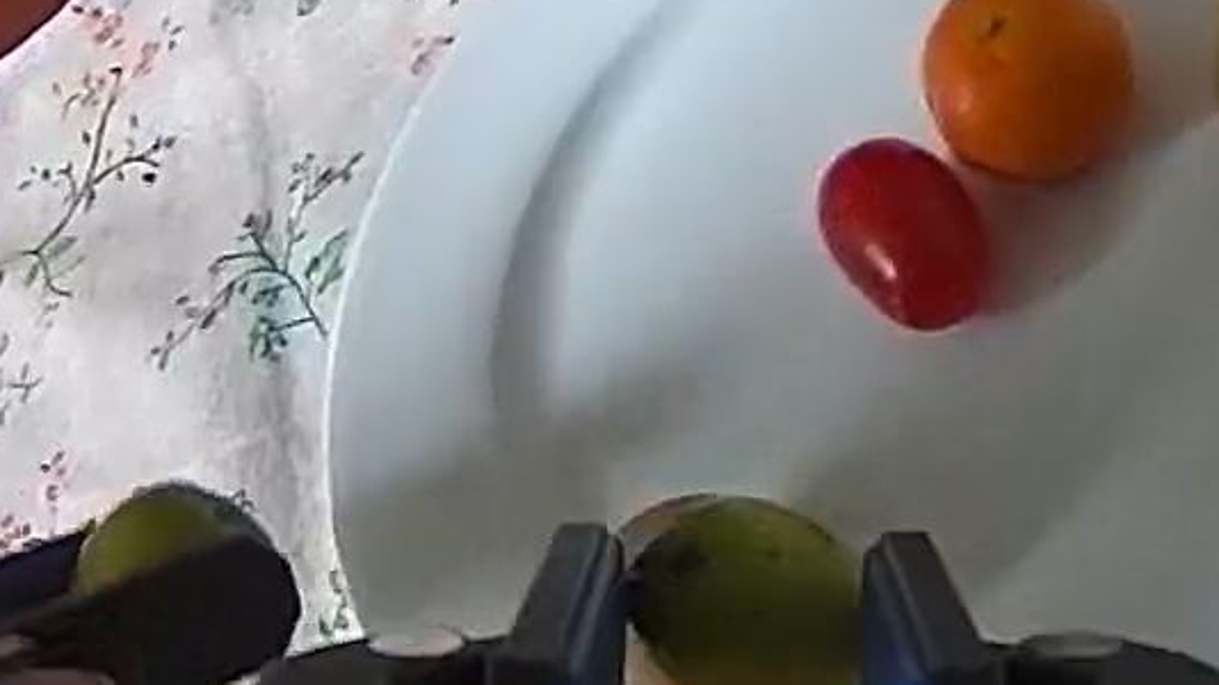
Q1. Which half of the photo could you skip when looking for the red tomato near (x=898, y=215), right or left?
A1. left

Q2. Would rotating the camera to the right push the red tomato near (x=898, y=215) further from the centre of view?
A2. no

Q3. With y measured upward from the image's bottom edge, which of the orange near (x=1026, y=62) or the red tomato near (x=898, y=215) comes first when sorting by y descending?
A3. the orange

